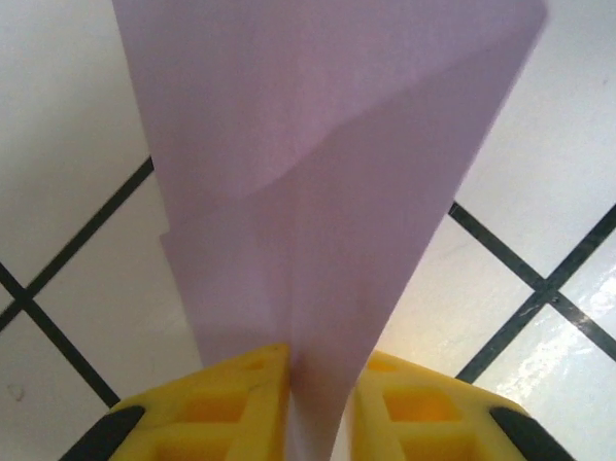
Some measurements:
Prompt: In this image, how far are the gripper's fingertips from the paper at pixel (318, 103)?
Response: 6.7 centimetres

